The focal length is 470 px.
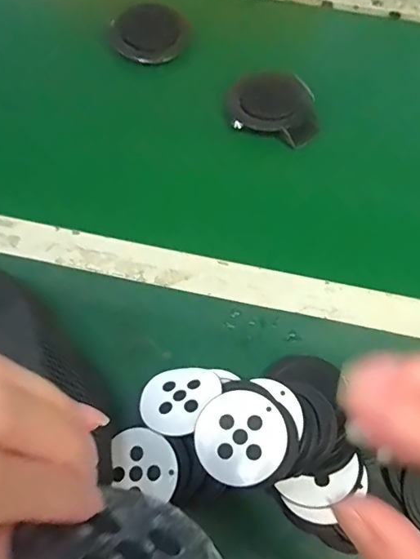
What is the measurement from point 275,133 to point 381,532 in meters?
0.445

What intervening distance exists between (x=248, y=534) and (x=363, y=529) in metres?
0.267

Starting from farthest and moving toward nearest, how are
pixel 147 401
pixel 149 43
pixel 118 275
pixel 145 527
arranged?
1. pixel 149 43
2. pixel 118 275
3. pixel 147 401
4. pixel 145 527

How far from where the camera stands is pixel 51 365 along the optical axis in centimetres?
34.6

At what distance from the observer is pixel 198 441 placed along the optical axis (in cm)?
31.4

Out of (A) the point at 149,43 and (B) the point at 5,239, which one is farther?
(A) the point at 149,43

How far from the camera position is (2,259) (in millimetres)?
420

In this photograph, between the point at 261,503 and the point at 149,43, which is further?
the point at 149,43

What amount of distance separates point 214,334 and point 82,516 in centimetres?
26.7

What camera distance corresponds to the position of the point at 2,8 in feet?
2.819

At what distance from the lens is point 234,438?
310mm

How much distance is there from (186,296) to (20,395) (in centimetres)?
29.1

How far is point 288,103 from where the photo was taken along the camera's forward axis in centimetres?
49.9

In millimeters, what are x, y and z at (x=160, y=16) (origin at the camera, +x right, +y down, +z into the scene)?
(-56, -297, 556)

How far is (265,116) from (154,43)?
16.5cm

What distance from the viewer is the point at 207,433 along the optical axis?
0.315 metres

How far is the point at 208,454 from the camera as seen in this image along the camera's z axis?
0.309 m

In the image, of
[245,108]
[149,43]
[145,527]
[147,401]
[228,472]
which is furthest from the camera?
[149,43]

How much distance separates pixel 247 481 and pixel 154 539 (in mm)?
180

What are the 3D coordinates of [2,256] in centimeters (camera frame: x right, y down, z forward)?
(-18.3, -1.9, 42.2)

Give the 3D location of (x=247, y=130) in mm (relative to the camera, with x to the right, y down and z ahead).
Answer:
(39, -156, 504)

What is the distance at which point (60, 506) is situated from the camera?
0.117 meters

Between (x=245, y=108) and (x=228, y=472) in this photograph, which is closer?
(x=228, y=472)
